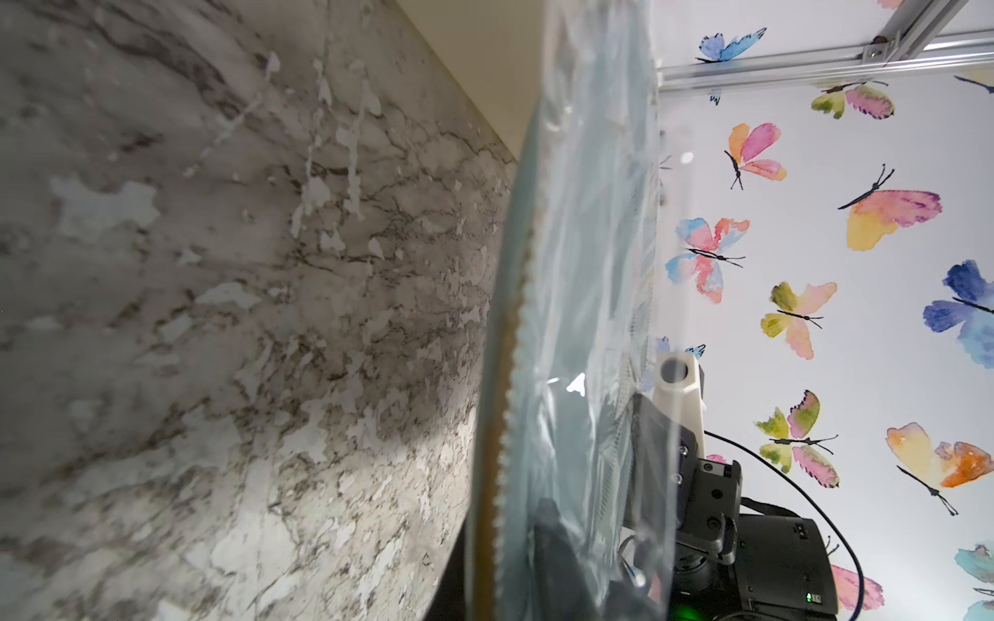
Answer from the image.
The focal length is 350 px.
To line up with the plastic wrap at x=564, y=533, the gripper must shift right.
